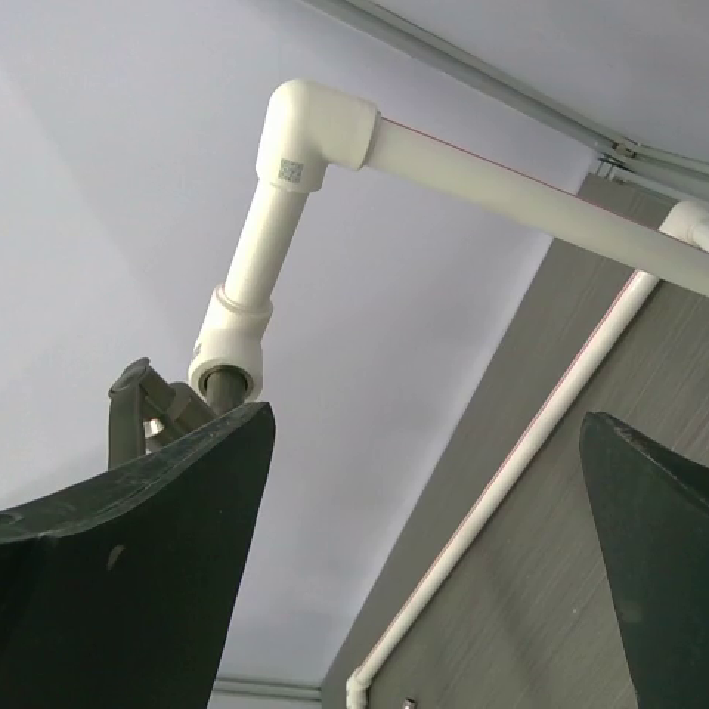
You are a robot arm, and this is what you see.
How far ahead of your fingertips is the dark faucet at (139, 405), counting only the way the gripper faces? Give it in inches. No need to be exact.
2 inches.
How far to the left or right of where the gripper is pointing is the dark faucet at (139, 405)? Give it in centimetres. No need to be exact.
Left: 12 centimetres.
